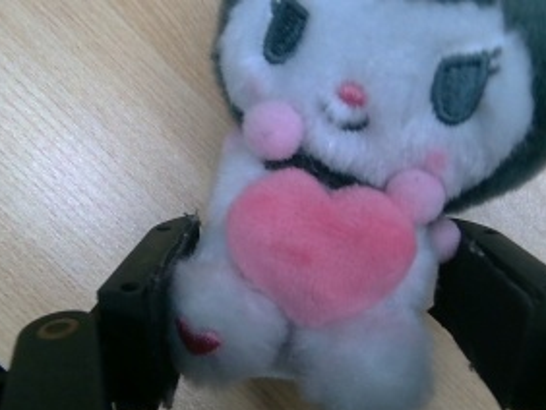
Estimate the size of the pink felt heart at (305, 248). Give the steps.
Actual span ≈ 3.1 cm
Endpoints: (228, 232), (407, 271)
Span in pixels = √((407 - 228)² + (271 - 232)²) = 183 px
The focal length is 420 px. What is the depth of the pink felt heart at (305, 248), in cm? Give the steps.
Distance from the camera = focal length · actual span / span in pixels = 420 · 3.1 / 183 = 7.1 cm
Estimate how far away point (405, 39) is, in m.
0.074
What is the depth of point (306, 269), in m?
0.068
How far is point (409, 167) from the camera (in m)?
0.071
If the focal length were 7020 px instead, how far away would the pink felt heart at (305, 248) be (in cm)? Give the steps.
Distance from the camera = focal length · actual span / span in pixels = 7020 · 3.1 / 183 = 118.9 cm
